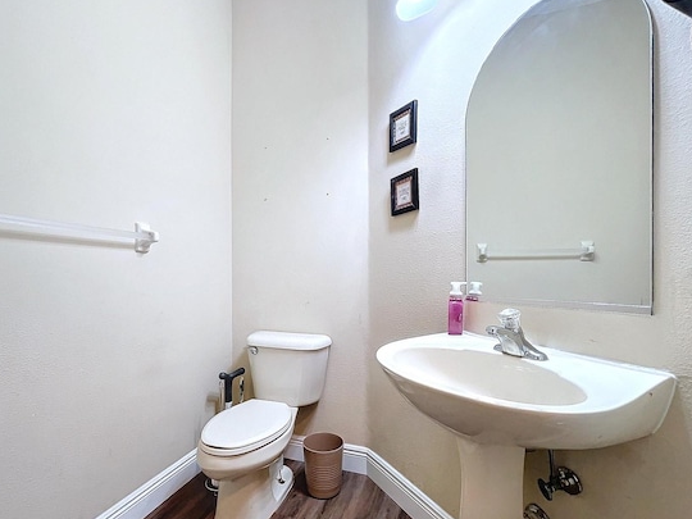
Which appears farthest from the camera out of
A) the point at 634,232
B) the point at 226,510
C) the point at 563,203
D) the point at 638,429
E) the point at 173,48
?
the point at 173,48

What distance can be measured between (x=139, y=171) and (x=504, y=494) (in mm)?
1571

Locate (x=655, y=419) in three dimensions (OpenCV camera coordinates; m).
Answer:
(0.60, 0.31, 0.65)

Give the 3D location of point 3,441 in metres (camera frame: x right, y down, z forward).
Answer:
(-0.94, 0.50, 0.80)

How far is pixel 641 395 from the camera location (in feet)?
1.99

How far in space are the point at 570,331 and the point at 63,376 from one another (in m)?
1.47

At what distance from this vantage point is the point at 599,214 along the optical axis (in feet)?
2.76

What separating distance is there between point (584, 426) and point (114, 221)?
56.8 inches

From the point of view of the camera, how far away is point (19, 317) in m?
0.85

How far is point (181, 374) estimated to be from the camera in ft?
4.54

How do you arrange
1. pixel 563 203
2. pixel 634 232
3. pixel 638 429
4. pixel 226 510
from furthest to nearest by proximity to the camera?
pixel 226 510, pixel 563 203, pixel 634 232, pixel 638 429

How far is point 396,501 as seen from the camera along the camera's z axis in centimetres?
132

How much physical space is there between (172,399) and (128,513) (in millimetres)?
408

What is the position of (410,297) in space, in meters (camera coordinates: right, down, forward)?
(0.25, 0.16, 1.30)

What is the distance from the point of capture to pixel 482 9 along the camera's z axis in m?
1.11

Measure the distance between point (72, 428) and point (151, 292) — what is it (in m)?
0.52

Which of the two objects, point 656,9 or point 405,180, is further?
point 405,180

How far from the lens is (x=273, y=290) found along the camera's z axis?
1647 mm

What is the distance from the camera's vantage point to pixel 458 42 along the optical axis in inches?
46.5

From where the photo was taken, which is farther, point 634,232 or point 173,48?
point 173,48

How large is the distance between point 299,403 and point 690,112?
1.52m

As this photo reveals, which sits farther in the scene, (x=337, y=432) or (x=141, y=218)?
(x=337, y=432)

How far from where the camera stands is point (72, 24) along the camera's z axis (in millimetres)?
1008
